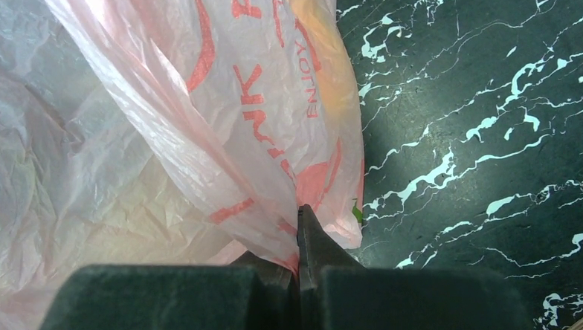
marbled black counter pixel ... (491, 99)
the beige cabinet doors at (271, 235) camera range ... No beige cabinet doors in view.
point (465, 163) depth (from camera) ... 28.6 centimetres.
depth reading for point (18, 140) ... 23.9 centimetres.
